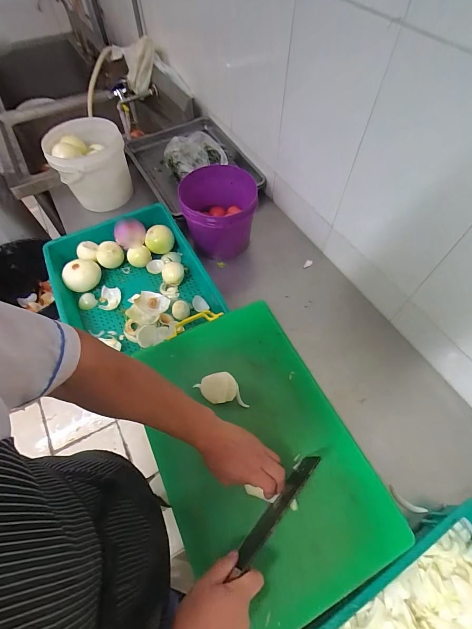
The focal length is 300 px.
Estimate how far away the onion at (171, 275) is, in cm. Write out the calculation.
Edges: (172, 261), (172, 286)
True size ≈ 7.2 cm
Size in the image = 286 − 261 = 25 px
Distance from the camera = focal length × true size ÷ size in the image = 300 × 7.2 ÷ 25 = 86.4 cm
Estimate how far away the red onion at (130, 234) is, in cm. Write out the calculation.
Edges: (113, 234), (145, 234)
True size ≈ 9.7 cm
Size in the image = 145 − 113 = 32 px
Distance from the camera = focal length × true size ÷ size in the image = 300 × 9.7 ÷ 32 = 90.9 cm
